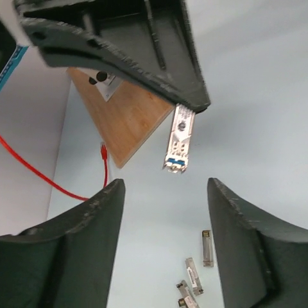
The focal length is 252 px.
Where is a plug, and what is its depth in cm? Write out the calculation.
Location: (177, 141)
Endpoints: (173, 172), (187, 109)
Span in pixels = √((187 - 173)² + (172 - 109)²) = 65 px
Actual span ≈ 4.6 cm
Distance from the camera = focal length · actual span / span in pixels = 252 · 4.6 / 65 = 17.8 cm
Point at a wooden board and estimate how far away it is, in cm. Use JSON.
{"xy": [124, 122], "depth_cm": 57.4}
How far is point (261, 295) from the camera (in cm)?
7.0
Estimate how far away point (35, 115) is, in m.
0.68
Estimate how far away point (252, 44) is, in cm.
44.1
